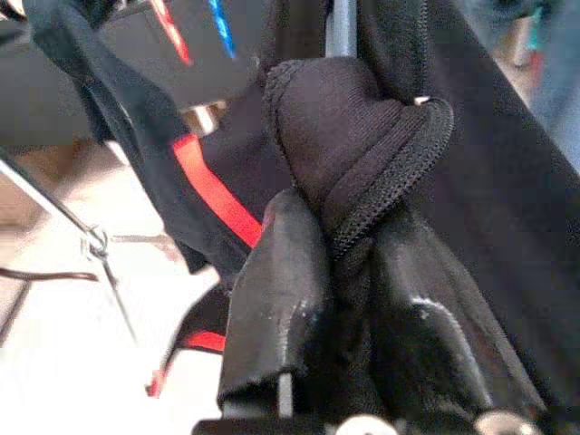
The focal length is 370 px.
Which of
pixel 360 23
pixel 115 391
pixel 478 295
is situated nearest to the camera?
pixel 478 295

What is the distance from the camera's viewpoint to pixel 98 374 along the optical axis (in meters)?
0.844

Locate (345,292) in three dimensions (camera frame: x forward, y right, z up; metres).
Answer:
(0.066, 0.010, -0.014)

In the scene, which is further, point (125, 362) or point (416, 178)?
point (125, 362)

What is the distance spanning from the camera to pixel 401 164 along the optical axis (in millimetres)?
64

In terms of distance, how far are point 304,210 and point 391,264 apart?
0.062 feet

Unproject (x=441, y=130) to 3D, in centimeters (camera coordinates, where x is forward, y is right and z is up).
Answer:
(6.4, 2.7, 1.4)

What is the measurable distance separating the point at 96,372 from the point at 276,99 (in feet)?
3.220

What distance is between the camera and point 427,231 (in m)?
0.064

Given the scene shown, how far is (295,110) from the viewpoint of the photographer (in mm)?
73

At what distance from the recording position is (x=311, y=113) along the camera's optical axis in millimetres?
72

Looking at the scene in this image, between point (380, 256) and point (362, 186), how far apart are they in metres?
0.013

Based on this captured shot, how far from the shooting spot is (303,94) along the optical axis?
0.073 meters

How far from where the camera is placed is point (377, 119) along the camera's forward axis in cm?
6.8

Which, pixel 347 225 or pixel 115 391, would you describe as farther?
pixel 115 391

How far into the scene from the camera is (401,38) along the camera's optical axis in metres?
0.079

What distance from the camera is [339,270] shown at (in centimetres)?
6.6

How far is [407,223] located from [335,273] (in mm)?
16

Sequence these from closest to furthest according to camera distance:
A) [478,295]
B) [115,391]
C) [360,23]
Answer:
[478,295] < [360,23] < [115,391]

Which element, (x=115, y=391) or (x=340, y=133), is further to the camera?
(x=115, y=391)

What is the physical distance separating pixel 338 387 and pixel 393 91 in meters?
0.062

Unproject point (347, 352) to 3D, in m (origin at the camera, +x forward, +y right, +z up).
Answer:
(0.067, 0.010, -0.026)

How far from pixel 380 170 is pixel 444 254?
0.059ft
